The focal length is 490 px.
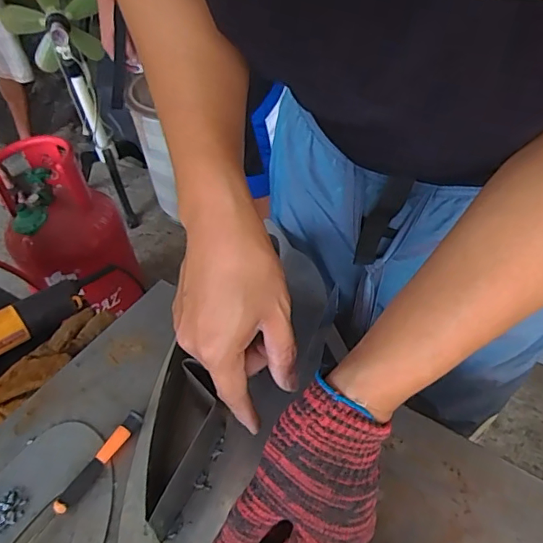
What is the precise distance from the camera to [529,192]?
0.940 ft

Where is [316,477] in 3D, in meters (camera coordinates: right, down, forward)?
(0.026, 0.122, 0.284)

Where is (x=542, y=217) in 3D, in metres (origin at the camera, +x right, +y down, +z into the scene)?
(0.151, -0.030, 0.278)

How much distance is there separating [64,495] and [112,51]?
3.006 ft

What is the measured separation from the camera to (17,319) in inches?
27.79

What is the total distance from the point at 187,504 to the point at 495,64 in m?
0.360

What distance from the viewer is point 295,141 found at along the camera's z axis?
0.547m

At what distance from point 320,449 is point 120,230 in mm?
1161

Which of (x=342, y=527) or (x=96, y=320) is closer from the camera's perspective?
(x=342, y=527)

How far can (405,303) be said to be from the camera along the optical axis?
1.019 ft

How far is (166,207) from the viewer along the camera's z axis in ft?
6.156

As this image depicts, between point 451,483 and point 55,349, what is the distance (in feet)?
1.808

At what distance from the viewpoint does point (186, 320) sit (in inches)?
13.10

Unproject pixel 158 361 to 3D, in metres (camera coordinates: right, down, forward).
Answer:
(-0.112, 0.090, 0.480)

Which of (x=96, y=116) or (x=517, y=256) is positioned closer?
(x=517, y=256)

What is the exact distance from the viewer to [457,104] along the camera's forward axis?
0.906 ft

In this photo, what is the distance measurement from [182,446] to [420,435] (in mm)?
202

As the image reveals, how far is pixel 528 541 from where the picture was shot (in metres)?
0.347

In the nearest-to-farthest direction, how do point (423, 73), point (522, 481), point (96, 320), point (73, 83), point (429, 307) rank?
point (423, 73) < point (429, 307) < point (522, 481) < point (96, 320) < point (73, 83)

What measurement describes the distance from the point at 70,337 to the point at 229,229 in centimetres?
48.2

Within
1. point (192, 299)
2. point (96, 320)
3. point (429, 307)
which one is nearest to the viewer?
point (429, 307)

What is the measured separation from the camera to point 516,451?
3.791ft

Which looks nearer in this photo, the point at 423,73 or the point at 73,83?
the point at 423,73
